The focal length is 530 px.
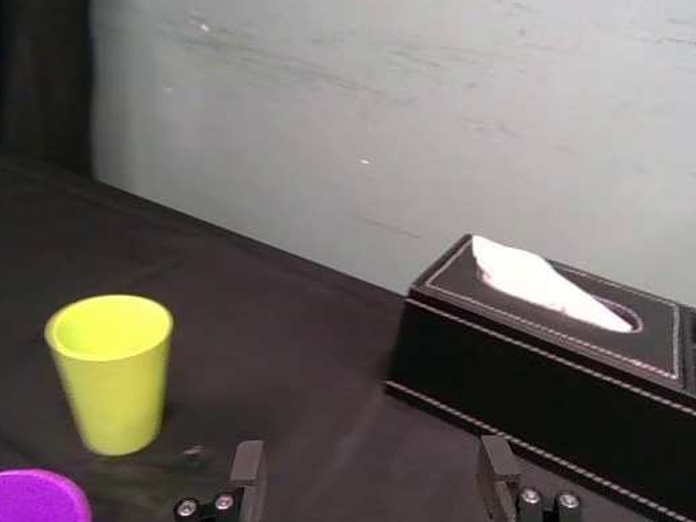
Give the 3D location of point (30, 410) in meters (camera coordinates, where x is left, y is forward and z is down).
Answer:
(0.207, 0.332, 0.097)

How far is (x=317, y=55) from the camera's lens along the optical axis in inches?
30.77

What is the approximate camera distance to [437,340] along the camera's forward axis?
1.185 ft

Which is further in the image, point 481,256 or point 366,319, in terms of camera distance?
point 366,319

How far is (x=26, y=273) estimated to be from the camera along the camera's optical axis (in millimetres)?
476

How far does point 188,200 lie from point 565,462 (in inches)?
33.08

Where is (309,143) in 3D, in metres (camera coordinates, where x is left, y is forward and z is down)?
(0.060, 0.837, -0.183)

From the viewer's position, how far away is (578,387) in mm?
322

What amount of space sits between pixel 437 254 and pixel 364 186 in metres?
0.151

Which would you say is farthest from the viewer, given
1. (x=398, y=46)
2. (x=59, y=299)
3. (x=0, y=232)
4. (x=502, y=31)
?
(x=398, y=46)

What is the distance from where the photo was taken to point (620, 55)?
0.599 m

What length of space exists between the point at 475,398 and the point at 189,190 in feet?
2.555

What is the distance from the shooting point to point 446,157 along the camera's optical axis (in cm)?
73.5

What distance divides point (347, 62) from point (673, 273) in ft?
1.674

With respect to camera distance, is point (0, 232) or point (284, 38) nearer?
point (0, 232)

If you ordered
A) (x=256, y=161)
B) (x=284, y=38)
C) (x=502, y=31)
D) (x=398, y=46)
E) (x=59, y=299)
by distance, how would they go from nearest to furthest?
1. (x=59, y=299)
2. (x=502, y=31)
3. (x=398, y=46)
4. (x=284, y=38)
5. (x=256, y=161)

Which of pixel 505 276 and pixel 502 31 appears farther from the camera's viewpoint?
pixel 502 31

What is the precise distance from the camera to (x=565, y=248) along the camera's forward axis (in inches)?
27.41

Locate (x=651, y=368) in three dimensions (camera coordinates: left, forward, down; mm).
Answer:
(-179, 309, 64)

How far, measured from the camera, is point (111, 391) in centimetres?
28.0

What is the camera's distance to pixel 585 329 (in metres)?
0.341

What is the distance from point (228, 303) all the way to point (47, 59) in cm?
65.7

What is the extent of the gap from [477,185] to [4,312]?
22.37 inches
